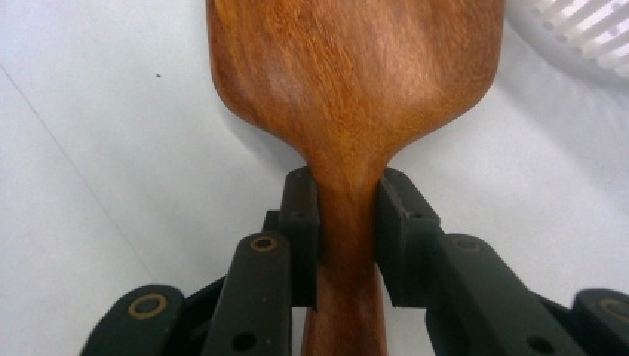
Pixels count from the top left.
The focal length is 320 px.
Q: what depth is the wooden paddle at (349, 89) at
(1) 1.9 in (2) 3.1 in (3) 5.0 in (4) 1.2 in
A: 2
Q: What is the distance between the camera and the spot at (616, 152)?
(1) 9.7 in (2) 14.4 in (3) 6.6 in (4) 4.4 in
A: 4
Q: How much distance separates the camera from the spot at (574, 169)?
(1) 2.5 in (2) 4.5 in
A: 2
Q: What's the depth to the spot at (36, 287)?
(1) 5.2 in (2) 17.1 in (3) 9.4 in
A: 1
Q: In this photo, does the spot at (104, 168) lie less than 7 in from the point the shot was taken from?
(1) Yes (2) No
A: 1
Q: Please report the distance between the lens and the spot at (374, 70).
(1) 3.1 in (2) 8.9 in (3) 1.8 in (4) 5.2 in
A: 1
